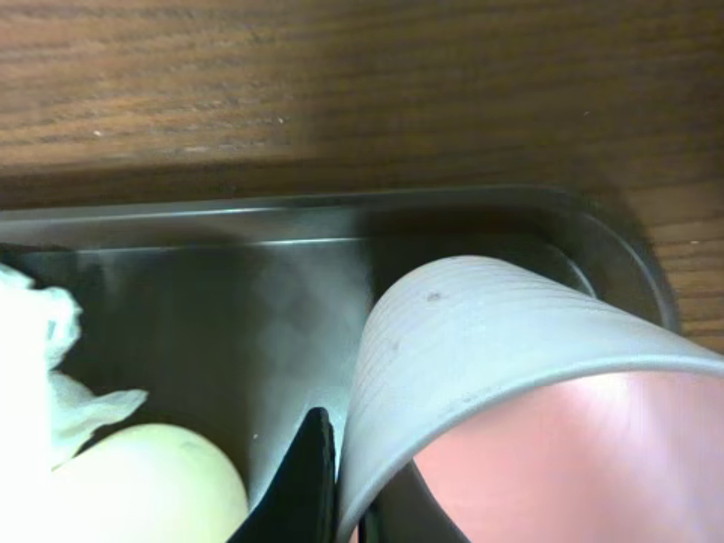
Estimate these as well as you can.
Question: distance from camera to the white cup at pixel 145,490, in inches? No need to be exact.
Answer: 5 in

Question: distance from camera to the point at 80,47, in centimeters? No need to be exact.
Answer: 15 cm

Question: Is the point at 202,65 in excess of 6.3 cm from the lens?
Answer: Yes

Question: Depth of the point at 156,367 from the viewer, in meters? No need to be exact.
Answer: 0.16 m

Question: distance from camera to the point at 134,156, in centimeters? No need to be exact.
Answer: 15 cm

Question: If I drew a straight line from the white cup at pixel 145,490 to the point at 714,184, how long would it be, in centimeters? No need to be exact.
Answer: 19 cm

